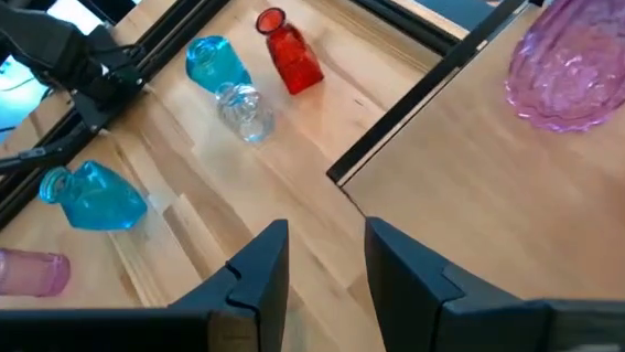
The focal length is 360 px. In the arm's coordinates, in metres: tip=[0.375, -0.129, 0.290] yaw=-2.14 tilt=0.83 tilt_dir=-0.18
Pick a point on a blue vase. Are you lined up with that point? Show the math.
Blue vase: pixel (104, 205)
Spot straight below the gripper: (415, 294)
Offset right in the image ~ -0.359 m
Offset up in the image ~ 0.109 m
Image right, in the arm's axes = (cos(yaw), sin(yaw)) = (cos(-2.14), sin(-2.14)) = (-0.539, -0.842)
Image up, in the arm's axes = (-sin(yaw), cos(yaw)) = (0.842, -0.539)
Move = offset right * image right + offset up * image up = -0.359 * (-0.539, -0.842) + 0.109 * (0.842, -0.539) = (0.285, 0.244) m
Target = tip + move = (0.375, -0.129) + (0.285, 0.244) = (0.660, 0.115) m
Length of the move = sqrt(0.285**2 + 0.244**2) = 0.375 m
Lined up (within 0.02 m)? 0.375 >= 0.02, so no
